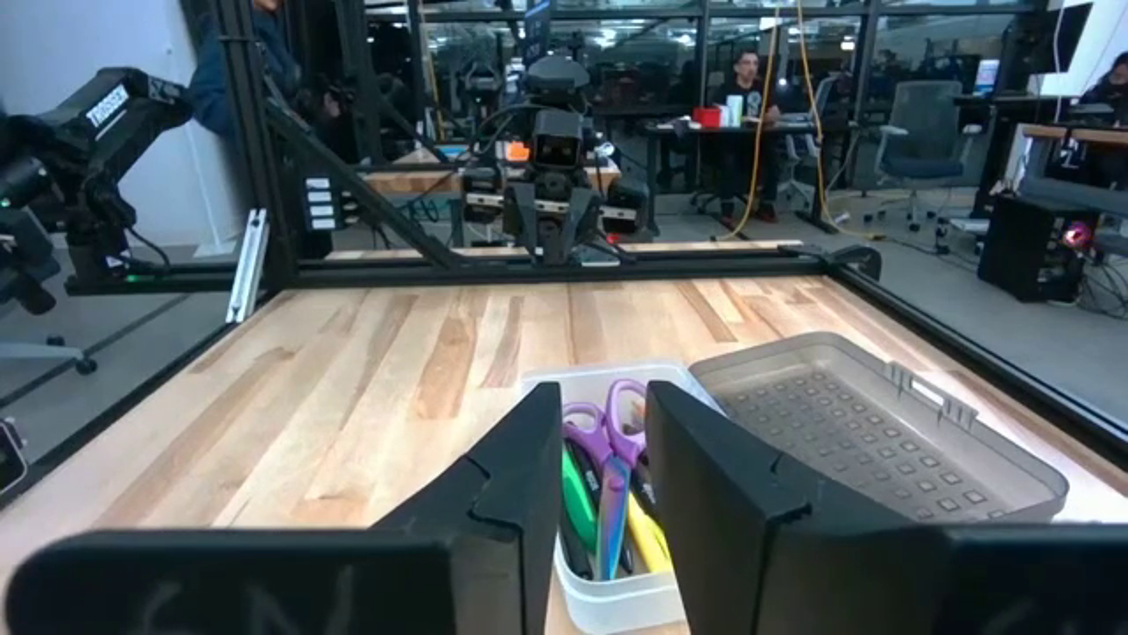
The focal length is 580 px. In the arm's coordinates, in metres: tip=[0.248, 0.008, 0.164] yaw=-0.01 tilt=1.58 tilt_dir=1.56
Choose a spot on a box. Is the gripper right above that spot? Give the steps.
Box: at (607, 591)
Where the gripper would land: below the picture
Offset right in the picture ≈ 0.000 m
Offset up in the picture ≈ 0.128 m
Picture right, in the arm's axes = (cos(yaw), sin(yaw)) = (cos(-0.01), sin(-0.01)) = (1.000, -0.010)
Picture up, in the arm's axes = (-sin(yaw), cos(yaw)) = (0.010, 1.000)
Move = offset right × picture right + offset up × picture up = 0.000 × (1.000, -0.010) + 0.128 × (0.010, 1.000) = (0.001, 0.128) m
New position = tip + move = (0.248, 0.008) + (0.001, 0.128) = (0.249, 0.136) m
Length of the move = √(0.001² + 0.128²) = 0.128 m
Lined up (within 0.02 m)? 0.128 ≥ 0.02, so no
